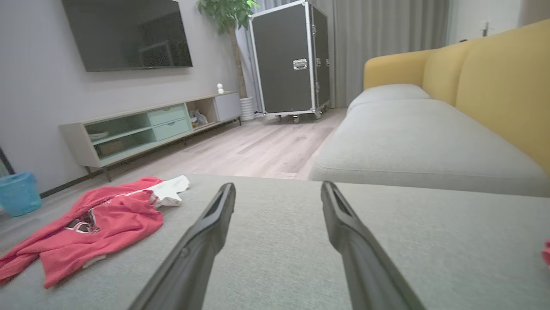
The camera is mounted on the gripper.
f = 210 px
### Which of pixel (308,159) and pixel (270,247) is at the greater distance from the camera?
pixel (308,159)

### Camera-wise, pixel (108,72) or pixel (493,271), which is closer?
pixel (493,271)

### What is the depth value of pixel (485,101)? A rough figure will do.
84 cm

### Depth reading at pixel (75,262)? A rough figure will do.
29 cm

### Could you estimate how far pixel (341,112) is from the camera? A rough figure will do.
300 cm

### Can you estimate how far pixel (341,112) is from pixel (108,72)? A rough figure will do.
271 cm

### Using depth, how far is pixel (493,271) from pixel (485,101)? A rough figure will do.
99 cm

